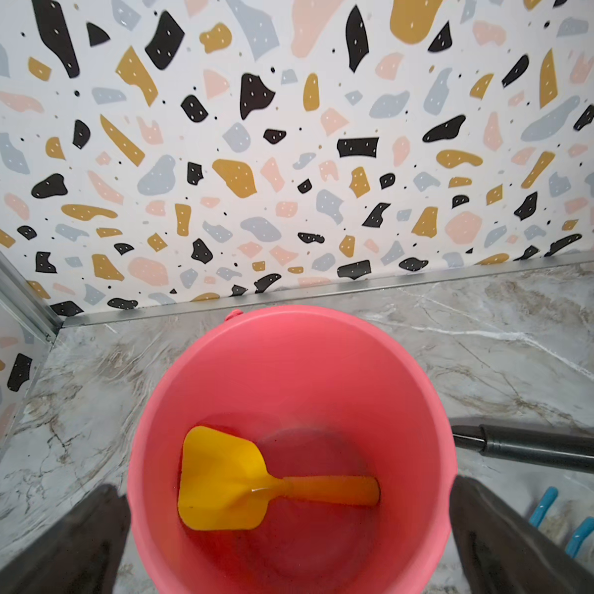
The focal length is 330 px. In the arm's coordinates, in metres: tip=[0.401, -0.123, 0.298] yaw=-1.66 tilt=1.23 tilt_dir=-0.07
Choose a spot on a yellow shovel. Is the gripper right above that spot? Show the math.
Yellow shovel: pixel (221, 478)
Where the gripper would land: below the image
Offset right in the image ≈ -0.068 m
Offset up in the image ≈ 0.066 m
Image right, in the arm's axes = (cos(yaw), sin(yaw)) = (cos(-1.66), sin(-1.66)) = (-0.089, -0.996)
Image up, in the arm's axes = (-sin(yaw), cos(yaw)) = (0.996, -0.089)
Move = offset right · image right + offset up · image up = -0.068 · (-0.089, -0.996) + 0.066 · (0.996, -0.089) = (0.072, 0.062) m
New position = tip + move = (0.401, -0.123) + (0.072, 0.062) = (0.473, -0.061) m
Distance to move = √(0.072² + 0.062²) = 0.095 m
Lined up (within 0.02 m)? 0.095 ≥ 0.02, so no
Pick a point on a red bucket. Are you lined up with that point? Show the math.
Red bucket: pixel (293, 318)
Where the gripper would land: below the image
Offset right in the image ≈ -0.003 m
Offset up in the image ≈ 0.162 m
Image right, in the arm's axes = (cos(yaw), sin(yaw)) = (cos(-1.66), sin(-1.66)) = (-0.089, -0.996)
Image up, in the arm's axes = (-sin(yaw), cos(yaw)) = (0.996, -0.089)
Move = offset right · image right + offset up · image up = -0.003 · (-0.089, -0.996) + 0.162 · (0.996, -0.089) = (0.162, -0.011) m
New position = tip + move = (0.401, -0.123) + (0.162, -0.011) = (0.563, -0.134) m
Distance to move = √(0.162² + (-0.011)²) = 0.162 m
Lined up (within 0.02 m)? 0.162 ≥ 0.02, so no
